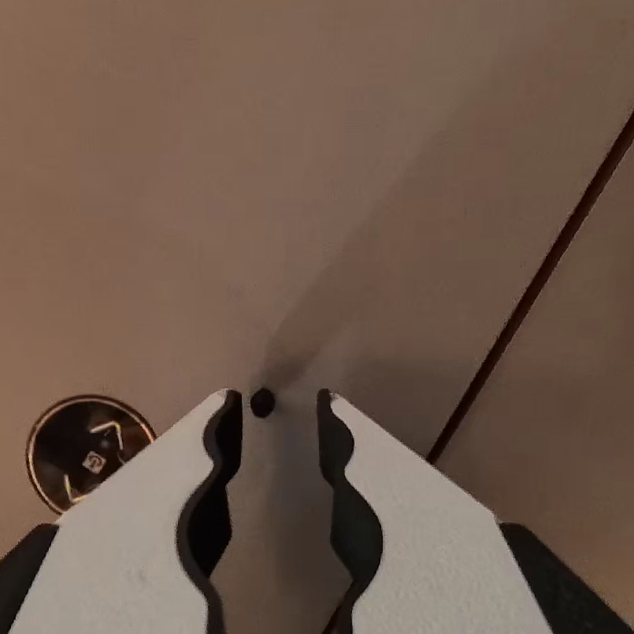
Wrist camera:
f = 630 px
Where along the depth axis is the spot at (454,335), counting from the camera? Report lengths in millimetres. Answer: 164 millimetres.
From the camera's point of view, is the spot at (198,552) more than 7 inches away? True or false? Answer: False.
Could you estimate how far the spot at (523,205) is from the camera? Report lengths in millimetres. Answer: 165 millimetres.
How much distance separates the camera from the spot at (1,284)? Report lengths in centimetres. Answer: 15.6 centimetres.
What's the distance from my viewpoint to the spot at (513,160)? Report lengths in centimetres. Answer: 16.5 centimetres.
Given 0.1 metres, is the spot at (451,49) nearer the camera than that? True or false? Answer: False.
